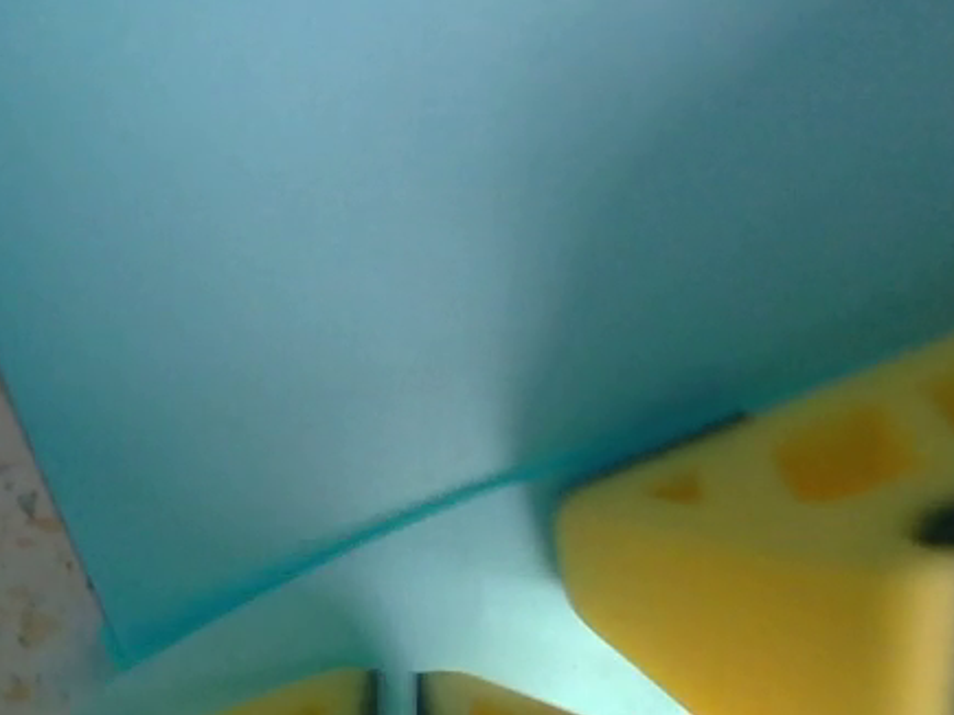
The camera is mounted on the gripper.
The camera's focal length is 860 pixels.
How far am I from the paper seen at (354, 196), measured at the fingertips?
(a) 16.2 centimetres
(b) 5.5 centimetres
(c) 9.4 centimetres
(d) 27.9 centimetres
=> (b)
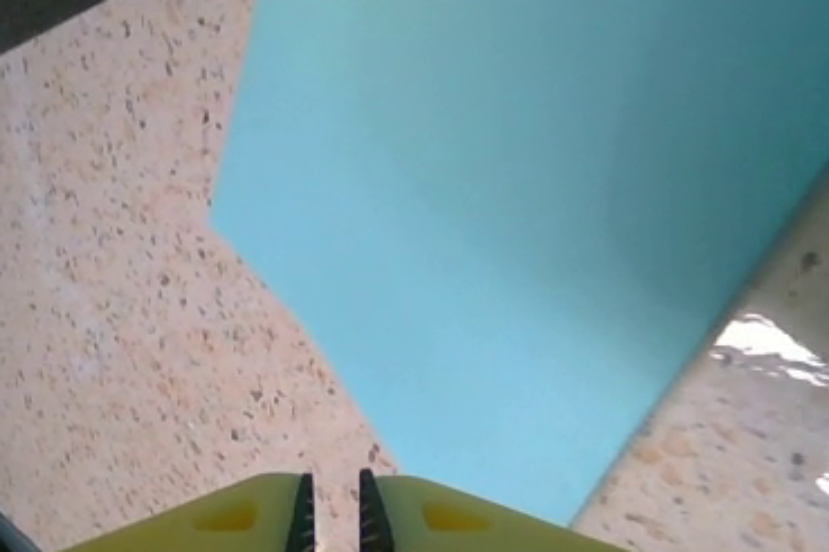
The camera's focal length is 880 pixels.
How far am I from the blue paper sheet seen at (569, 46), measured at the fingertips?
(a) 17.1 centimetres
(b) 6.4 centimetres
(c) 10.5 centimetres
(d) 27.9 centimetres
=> (b)
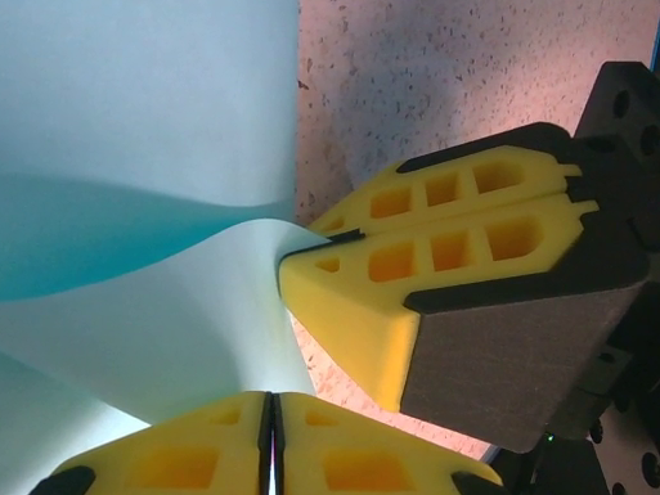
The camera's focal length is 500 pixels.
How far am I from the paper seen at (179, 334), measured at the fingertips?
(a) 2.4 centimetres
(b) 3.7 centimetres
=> (a)
